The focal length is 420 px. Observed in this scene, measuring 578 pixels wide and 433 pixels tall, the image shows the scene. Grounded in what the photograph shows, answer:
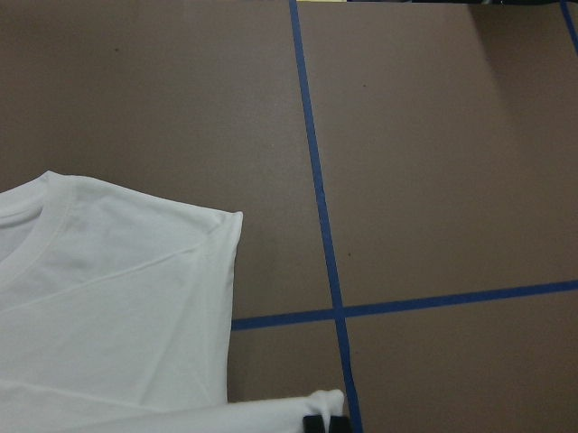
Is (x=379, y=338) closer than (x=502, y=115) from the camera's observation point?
Yes

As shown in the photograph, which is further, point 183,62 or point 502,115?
point 502,115

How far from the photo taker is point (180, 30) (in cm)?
50.4

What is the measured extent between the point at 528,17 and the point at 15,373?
0.75 m

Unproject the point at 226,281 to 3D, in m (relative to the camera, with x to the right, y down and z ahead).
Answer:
(-0.061, 0.064, 0.402)

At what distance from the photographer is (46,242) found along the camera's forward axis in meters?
0.39

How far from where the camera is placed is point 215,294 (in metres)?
0.40

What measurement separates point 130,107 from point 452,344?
416 mm

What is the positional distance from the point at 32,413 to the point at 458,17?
0.66 meters

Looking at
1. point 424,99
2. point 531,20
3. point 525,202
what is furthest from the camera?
point 531,20

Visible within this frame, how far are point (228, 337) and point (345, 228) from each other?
0.527 feet

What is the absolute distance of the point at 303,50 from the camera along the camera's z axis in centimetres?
51.7

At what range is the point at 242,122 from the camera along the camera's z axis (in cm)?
46.9

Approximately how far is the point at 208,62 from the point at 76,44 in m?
0.15

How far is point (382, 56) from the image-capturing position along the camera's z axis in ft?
1.74

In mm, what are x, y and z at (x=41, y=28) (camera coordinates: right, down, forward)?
(-286, -216, 479)

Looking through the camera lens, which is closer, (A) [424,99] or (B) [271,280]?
(B) [271,280]

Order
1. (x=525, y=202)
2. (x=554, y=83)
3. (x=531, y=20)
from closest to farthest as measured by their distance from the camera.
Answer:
(x=525, y=202), (x=554, y=83), (x=531, y=20)

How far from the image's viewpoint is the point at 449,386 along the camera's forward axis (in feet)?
1.29

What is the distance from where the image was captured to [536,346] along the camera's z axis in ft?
1.37

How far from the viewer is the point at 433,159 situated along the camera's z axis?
48.5 cm

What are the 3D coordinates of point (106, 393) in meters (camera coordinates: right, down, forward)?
(-0.155, 0.151, 0.351)

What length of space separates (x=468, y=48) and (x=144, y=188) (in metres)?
0.45
